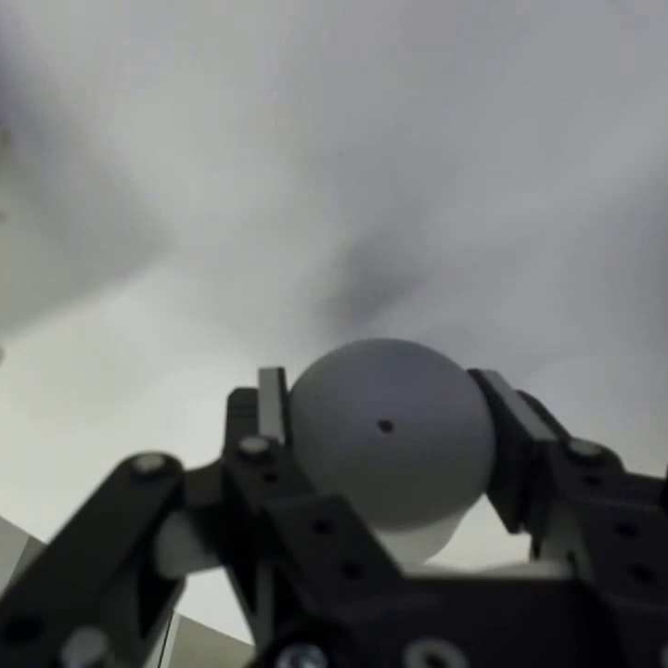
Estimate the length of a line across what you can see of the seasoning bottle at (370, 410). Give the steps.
Real size ≈ 4.9 cm
Opposite edges: (316, 360), (472, 503)
Size in pixels = √((472 - 316)² + (503 - 360)²) = 212 px
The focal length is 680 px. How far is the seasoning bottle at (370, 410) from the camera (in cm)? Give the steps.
Distance from the camera = focal length × real size / size in pixels = 680 × 4.9 / 212 = 15.7 cm
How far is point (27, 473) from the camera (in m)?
0.290
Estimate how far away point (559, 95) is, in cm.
13.9
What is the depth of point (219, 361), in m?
0.218
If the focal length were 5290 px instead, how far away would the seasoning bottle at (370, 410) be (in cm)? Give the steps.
Distance from the camera = focal length × real size / size in pixels = 5290 × 4.9 / 212 = 122.3 cm
